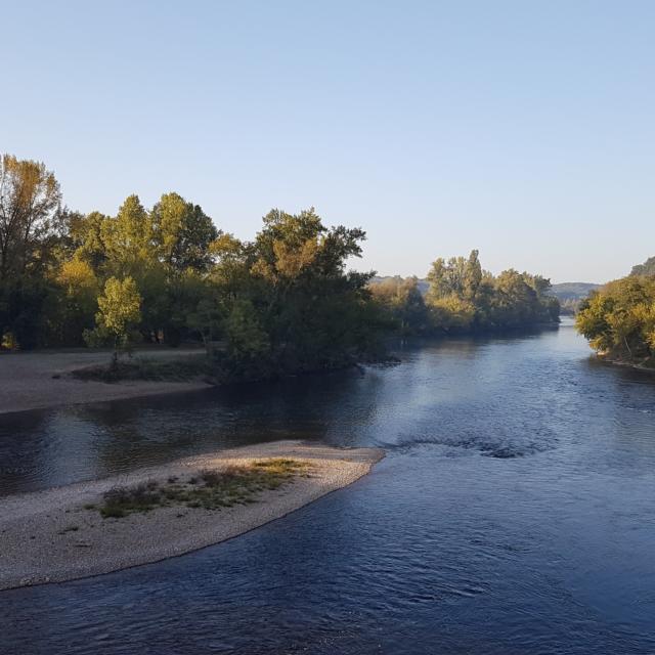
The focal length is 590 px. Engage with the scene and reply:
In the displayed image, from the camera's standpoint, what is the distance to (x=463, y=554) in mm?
25891

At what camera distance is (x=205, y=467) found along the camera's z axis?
3750 centimetres

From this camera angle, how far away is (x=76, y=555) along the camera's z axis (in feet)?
79.4

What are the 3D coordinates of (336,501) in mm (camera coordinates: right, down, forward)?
(489, 9816, 32969)

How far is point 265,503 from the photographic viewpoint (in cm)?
3158

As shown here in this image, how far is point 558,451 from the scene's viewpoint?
4422cm

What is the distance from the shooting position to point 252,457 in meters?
40.8

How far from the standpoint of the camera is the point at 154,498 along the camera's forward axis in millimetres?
30234

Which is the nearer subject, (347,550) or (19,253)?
(347,550)

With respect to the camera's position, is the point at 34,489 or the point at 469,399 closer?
the point at 34,489

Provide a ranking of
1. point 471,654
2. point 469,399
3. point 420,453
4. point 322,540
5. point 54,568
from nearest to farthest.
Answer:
point 471,654
point 54,568
point 322,540
point 420,453
point 469,399

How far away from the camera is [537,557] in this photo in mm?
25703

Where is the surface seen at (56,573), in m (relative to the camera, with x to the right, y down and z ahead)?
(-10.50, 9.55, 22.73)

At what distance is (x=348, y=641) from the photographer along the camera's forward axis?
1914 centimetres

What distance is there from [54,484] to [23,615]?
591 inches

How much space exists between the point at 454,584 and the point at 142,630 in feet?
38.6

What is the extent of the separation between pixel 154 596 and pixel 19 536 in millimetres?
7746

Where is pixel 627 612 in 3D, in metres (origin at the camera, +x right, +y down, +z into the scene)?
(11.00, 10.43, 21.45)

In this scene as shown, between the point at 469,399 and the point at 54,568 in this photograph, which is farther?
the point at 469,399

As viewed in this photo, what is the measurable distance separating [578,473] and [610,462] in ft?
14.7

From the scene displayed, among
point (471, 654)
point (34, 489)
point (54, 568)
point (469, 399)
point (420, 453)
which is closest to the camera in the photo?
point (471, 654)

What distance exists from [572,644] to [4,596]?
64.9 ft

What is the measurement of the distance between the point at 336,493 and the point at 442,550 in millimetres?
9356
